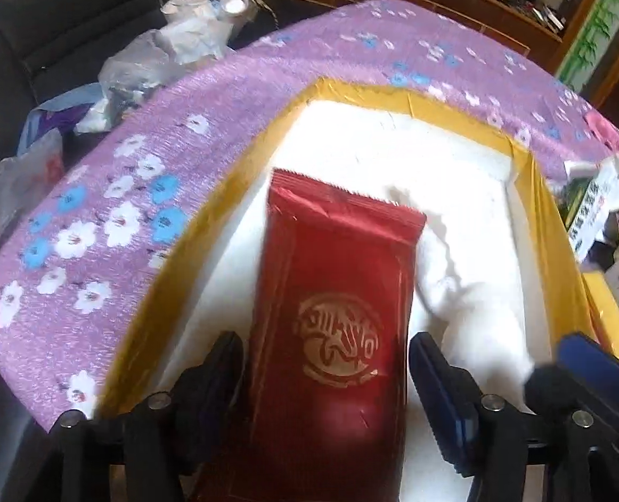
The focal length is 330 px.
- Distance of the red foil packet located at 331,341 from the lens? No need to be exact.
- 12 centimetres
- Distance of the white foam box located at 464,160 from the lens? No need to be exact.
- 24 centimetres
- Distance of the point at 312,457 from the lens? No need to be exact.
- 10 centimetres
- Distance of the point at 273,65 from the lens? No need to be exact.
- 26 centimetres
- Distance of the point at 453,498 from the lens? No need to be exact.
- 11 centimetres
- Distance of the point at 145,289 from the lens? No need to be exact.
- 15 centimetres
